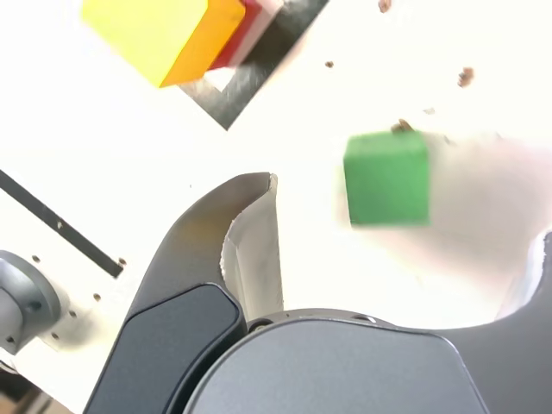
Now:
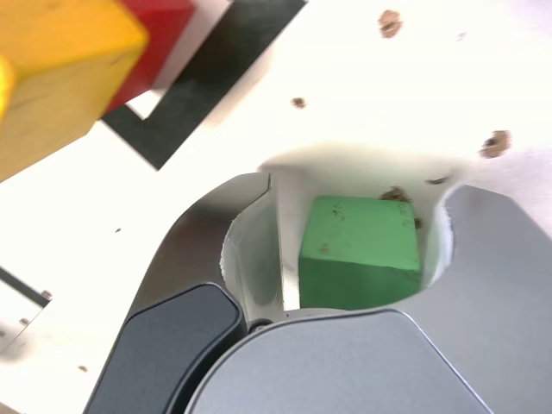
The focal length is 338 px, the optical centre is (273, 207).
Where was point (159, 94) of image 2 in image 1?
[232, 71]
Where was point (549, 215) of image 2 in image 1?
[514, 127]
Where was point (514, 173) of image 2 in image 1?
[483, 98]
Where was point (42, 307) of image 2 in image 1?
[115, 278]
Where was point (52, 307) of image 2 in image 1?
[124, 279]
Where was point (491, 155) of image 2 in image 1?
[464, 86]
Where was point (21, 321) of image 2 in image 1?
[94, 295]
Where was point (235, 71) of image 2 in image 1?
[285, 47]
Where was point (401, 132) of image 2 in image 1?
[400, 77]
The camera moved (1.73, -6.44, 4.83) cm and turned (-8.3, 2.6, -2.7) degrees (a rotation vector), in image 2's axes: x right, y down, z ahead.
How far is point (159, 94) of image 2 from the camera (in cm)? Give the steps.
Same point in image 1: (232, 71)
Lens distortion: small
Without the rotation = (232, 71) rotated by (8.3, -2.6, 2.7) degrees = (221, 7)
Shift in y = 7 - 94 = -87 px
Pixels from centre = 7 - 207 = -200 px
Depth = (focal length × move down - pixels from centre × move ahead) / shift = (338 × (-6.44) - (-200) × 4.83) / (-87) = (-2176.72 - (-966)) / (-87) = -1210.72 / (-87) = 13.9 cm
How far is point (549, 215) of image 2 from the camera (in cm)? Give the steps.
Same point in image 1: (514, 127)
Lens distortion: small
Without the rotation = (514, 127) rotated by (8.3, -2.6, 2.7) degrees = (506, 88)
Shift in y = 88 - 215 = -127 px
Pixels from centre = 88 - 207 = -119 px
Depth = (focal length × move down - pixels from centre × move ahead) / shift = (338 × (-6.44) - (-119) × 4.83) / (-127) = (-2176.72 - (-574.77)) / (-127) = -1601.95 / (-127) = 12.6 cm
